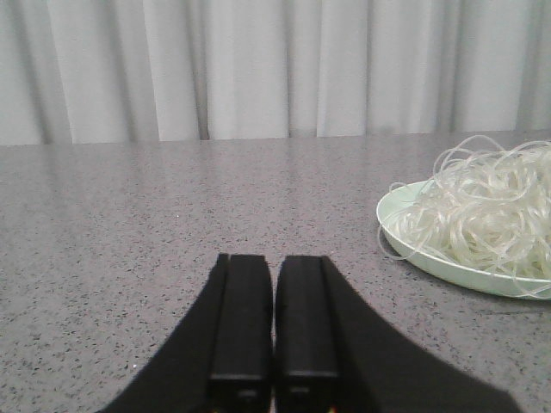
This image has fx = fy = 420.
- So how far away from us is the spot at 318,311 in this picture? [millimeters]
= 93
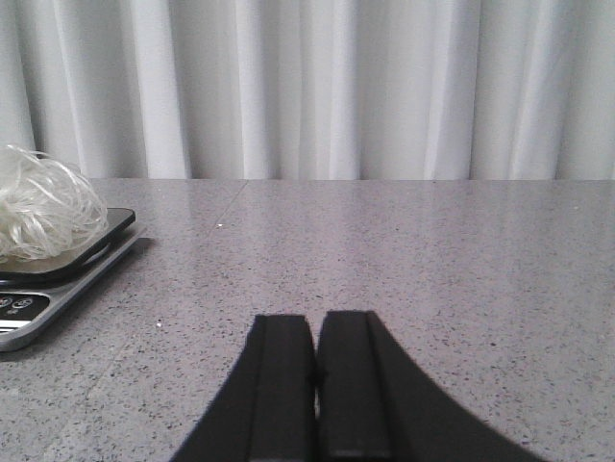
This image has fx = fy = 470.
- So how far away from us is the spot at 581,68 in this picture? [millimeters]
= 657
